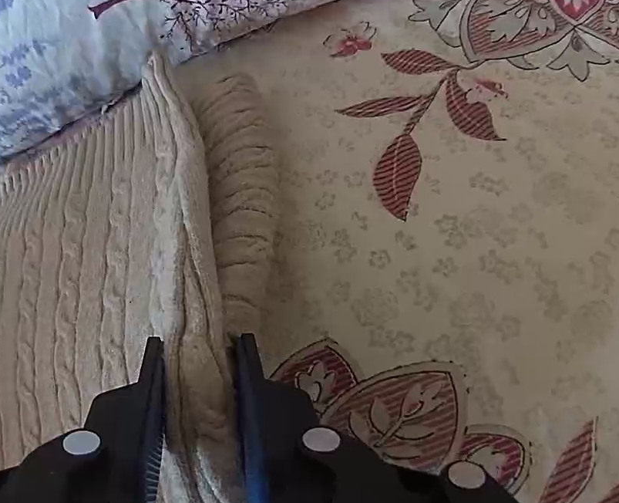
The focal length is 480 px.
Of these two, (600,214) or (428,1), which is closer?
(600,214)

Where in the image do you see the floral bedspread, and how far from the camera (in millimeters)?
(550, 232), 152 millimeters

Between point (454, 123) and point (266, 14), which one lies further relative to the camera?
point (266, 14)

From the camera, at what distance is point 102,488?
0.065 metres

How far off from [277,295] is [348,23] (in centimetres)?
14.8

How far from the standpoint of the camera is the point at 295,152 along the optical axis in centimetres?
20.2

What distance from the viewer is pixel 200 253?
5.38 inches

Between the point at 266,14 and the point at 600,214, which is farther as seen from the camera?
the point at 266,14

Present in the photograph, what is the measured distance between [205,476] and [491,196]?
13.1 cm

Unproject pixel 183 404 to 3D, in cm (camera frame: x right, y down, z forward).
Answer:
(-3.0, 3.9, 11.1)

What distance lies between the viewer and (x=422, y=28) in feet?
0.686

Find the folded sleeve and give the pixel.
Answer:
(241, 178)

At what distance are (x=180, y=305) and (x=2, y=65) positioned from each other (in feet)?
0.612

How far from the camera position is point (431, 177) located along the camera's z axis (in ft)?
0.579

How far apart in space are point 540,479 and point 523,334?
0.151ft

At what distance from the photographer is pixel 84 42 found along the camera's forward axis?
0.202m

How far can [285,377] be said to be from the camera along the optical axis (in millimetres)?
160

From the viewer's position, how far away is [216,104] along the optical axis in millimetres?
196

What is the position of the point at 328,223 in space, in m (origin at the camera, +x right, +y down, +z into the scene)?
(0.007, -0.011, 0.182)
